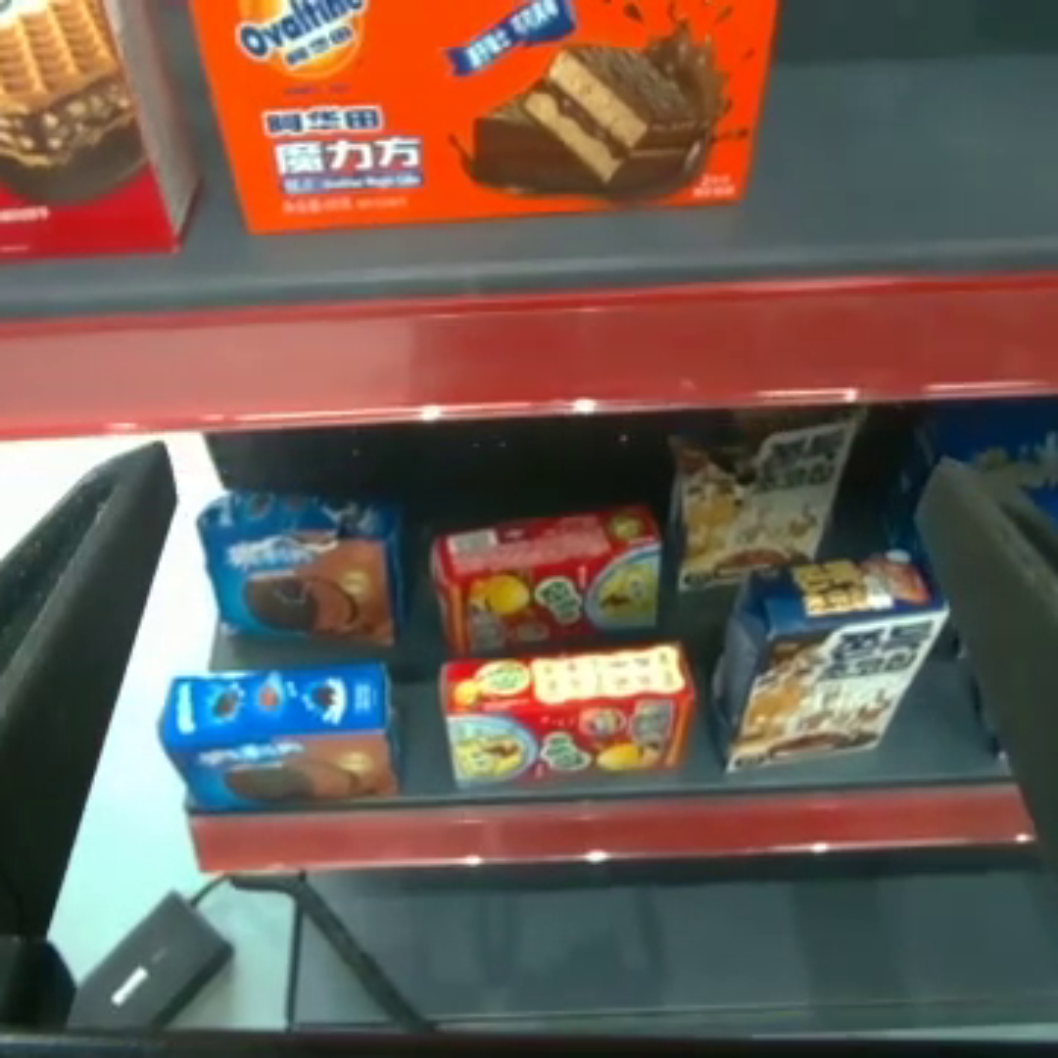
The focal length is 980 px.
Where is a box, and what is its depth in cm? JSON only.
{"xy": [474, 107], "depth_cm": 29.2}
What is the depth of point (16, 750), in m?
0.086
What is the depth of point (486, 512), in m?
0.673
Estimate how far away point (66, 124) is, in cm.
28.7
